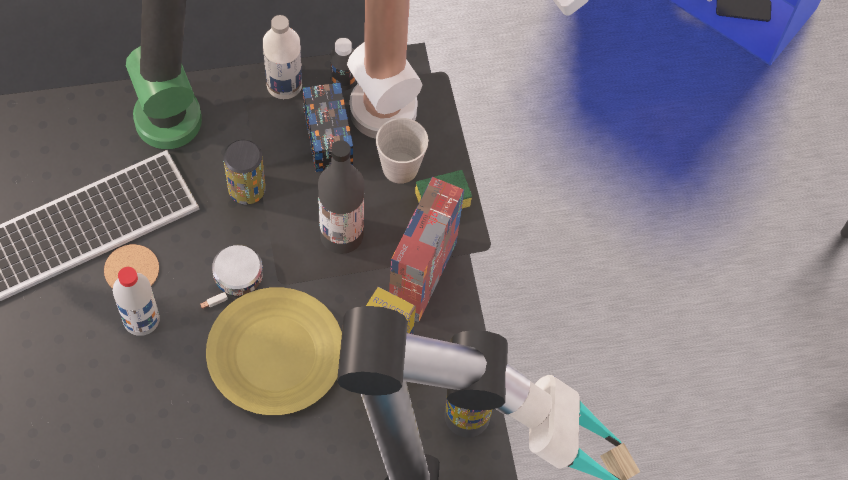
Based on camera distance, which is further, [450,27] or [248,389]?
[450,27]

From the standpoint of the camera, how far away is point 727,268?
355.1cm

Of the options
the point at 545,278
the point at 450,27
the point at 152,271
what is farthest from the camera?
the point at 450,27

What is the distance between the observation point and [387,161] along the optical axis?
8.349 feet

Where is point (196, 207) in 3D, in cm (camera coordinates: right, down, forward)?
(-39.9, -5.7, 257.2)

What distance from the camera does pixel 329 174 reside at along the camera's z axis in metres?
2.366

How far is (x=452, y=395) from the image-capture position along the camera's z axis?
77.46 inches

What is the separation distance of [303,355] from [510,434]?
991mm

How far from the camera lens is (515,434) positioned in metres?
3.338

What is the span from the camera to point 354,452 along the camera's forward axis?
2.399 m

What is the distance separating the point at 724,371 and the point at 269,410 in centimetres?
140.3

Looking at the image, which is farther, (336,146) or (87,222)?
(87,222)

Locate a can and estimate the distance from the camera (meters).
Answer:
(244, 171), 2.485 meters

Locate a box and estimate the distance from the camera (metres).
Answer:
(426, 244), 2.349 metres

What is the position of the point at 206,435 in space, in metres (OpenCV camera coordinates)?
(-0.356, 0.320, 2.400)

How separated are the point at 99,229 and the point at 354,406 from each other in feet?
1.788

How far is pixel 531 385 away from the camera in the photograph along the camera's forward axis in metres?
2.017

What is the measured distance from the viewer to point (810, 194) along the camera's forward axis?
3.653 meters

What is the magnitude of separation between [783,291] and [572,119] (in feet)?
2.222
